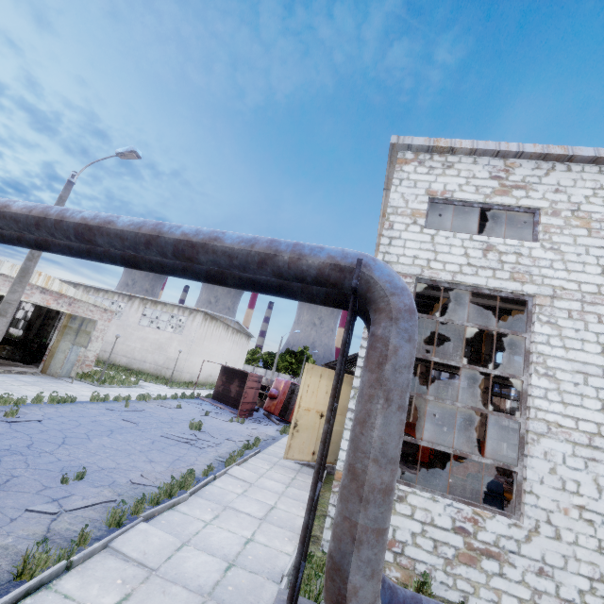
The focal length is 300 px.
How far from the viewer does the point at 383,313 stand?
3.67 m

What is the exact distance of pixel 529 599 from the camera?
6.00m

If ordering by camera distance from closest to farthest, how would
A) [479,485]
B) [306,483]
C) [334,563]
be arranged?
[334,563] < [479,485] < [306,483]

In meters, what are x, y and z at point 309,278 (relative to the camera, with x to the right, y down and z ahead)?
(0.10, -0.31, 4.09)

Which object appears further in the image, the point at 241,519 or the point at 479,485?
the point at 479,485

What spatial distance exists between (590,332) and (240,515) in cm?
954

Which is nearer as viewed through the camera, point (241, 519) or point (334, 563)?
point (334, 563)

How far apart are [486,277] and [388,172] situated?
16.3 ft

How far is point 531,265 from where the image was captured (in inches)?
307

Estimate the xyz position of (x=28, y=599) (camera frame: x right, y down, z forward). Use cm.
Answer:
(-355, 387, 393)

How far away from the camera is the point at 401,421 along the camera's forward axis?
336 cm

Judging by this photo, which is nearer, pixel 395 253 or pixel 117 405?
pixel 395 253

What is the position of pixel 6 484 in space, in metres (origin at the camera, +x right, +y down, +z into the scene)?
(-6.18, 3.81, 6.31)

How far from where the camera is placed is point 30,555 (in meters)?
4.64

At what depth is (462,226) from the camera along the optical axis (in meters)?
12.8

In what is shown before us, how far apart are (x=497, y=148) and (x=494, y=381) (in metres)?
20.5

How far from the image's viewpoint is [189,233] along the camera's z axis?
4.44 m

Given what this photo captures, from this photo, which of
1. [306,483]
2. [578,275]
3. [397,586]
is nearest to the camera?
[397,586]

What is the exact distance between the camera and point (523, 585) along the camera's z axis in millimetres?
6070

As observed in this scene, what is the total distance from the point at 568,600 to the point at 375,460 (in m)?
6.65

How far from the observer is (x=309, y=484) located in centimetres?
1102

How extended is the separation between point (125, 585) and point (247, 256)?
5.25 m

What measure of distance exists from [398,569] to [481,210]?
1151cm
